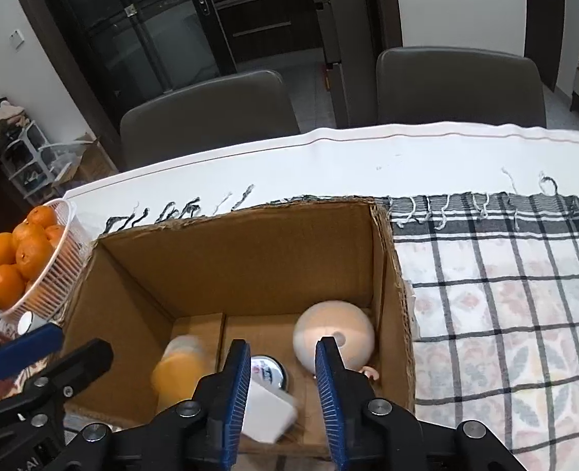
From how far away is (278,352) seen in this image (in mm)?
289

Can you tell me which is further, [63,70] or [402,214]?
[63,70]

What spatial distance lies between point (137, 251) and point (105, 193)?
0.44 m

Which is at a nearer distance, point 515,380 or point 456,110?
point 515,380

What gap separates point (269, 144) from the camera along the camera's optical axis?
534 mm

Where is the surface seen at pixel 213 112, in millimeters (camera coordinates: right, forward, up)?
(-138, 548, 231)

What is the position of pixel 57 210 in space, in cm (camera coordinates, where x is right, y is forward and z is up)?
(-44.7, 49.5, 6.1)

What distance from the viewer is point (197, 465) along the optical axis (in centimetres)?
5.7

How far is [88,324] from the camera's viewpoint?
20.9cm

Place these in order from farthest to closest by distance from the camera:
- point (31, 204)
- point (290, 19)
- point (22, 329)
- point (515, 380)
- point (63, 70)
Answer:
point (290, 19), point (31, 204), point (63, 70), point (22, 329), point (515, 380)

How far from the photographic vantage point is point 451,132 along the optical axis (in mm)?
461

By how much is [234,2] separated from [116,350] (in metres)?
3.17

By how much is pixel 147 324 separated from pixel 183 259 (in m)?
0.10

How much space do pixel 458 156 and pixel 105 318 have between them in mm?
495

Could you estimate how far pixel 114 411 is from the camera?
211 millimetres

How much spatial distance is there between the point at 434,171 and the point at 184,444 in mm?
445

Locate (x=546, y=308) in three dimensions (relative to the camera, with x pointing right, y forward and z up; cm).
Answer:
(27.6, 25.0, -6.9)

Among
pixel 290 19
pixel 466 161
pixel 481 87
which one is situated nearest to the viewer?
pixel 466 161

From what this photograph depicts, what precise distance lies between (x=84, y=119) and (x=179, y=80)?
1.855 feet

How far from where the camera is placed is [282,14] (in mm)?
2503

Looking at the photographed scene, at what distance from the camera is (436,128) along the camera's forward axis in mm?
474

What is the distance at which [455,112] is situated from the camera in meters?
0.50

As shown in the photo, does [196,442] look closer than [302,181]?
Yes
